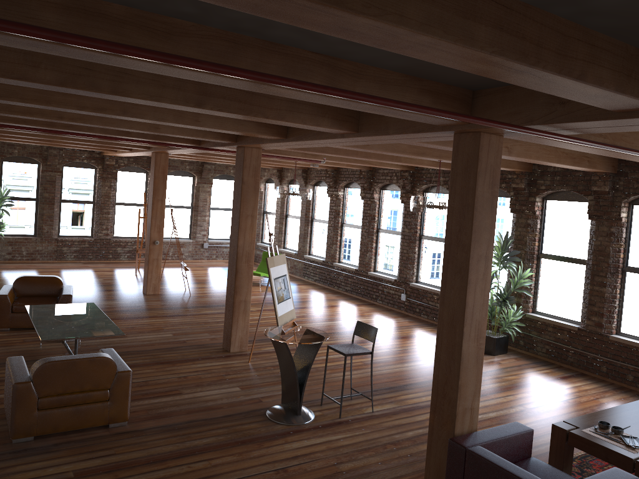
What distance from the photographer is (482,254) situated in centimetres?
458

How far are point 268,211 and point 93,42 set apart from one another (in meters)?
15.7

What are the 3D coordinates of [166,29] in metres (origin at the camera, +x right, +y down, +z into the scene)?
(-0.84, -1.02, 3.03)

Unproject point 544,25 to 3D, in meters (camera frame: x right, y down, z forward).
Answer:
(1.02, -0.86, 2.51)

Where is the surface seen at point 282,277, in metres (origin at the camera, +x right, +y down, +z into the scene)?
(-0.52, 0.89, 7.81)

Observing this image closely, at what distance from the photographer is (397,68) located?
3827mm

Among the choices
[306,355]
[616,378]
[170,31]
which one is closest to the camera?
[170,31]

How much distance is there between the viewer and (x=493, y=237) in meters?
4.64

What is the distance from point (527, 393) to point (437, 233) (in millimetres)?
4651

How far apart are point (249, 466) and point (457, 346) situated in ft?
7.04

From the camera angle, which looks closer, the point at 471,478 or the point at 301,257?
the point at 471,478

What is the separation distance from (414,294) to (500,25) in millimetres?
9923

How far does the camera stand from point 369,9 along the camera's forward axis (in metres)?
1.97

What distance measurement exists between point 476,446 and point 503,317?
19.5 feet

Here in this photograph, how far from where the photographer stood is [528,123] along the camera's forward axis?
3.94 metres

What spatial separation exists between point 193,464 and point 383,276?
27.2 feet

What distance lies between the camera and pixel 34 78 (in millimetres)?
3995

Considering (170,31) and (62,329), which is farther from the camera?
(62,329)

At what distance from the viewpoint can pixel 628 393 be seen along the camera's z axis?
778 cm

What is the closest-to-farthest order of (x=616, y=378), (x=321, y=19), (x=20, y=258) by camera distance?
(x=321, y=19) → (x=616, y=378) → (x=20, y=258)

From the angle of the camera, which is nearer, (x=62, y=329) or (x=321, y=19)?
(x=321, y=19)

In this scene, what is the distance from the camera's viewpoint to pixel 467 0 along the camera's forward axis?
2.23 meters

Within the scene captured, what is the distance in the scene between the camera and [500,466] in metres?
4.04
